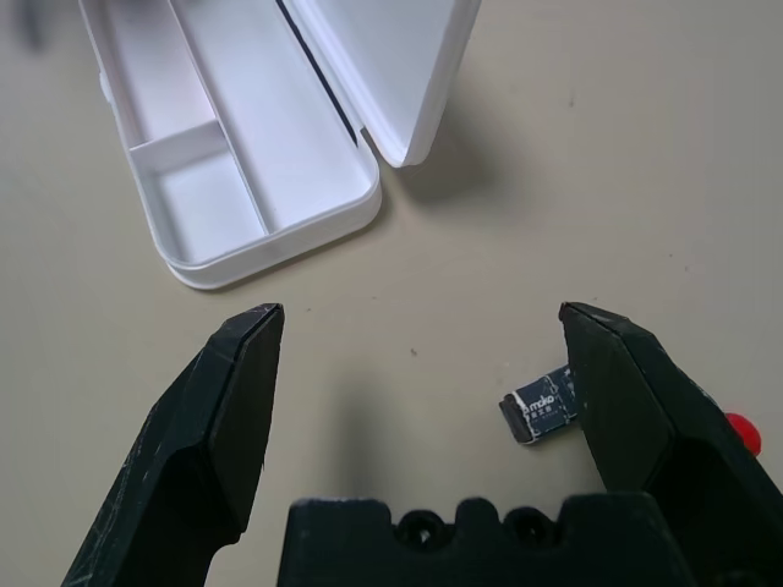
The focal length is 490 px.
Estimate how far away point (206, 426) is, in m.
0.076
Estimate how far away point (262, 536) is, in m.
0.147
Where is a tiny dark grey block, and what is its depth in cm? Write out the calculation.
Location: (546, 416)
Endpoints: (531, 383), (555, 429)
Size in pixels = √((555 - 531)² + (429 - 383)²) = 52 px
Actual size ≈ 1.5 cm
Distance from the camera = focal length · actual size / size in pixels = 490 · 1.5 / 52 = 14.1 cm
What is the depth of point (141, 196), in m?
0.187
